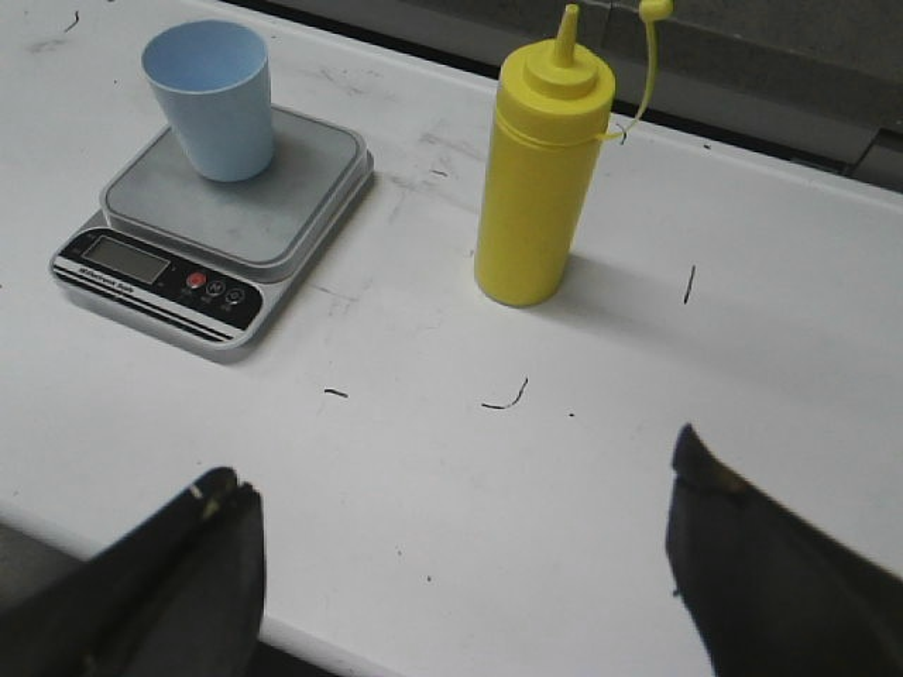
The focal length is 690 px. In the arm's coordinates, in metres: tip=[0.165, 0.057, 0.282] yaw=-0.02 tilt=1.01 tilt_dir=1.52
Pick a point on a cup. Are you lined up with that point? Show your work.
Cup: pixel (205, 66)
Spot straight below the gripper: below the picture
Error right in the picture ≈ -0.154 m
Error up in the picture ≈ 0.365 m
Picture right, in the arm's axes = (cos(yaw), sin(yaw)) = (cos(-0.02), sin(-0.02)) = (1.000, -0.020)
Picture up, in the arm's axes = (-sin(yaw), cos(yaw)) = (0.020, 1.000)
Move = error right × picture right + error up × picture up = -0.154 × (1.000, -0.020) + 0.365 × (0.020, 1.000) = (-0.147, 0.368) m
Goal = tip + move = (0.165, 0.057) + (-0.147, 0.368) = (0.018, 0.425) m
Distance to move = √((-0.147)² + 0.368²) = 0.396 m
Lined up (within 0.02 m)? 0.396 ≥ 0.02, so no
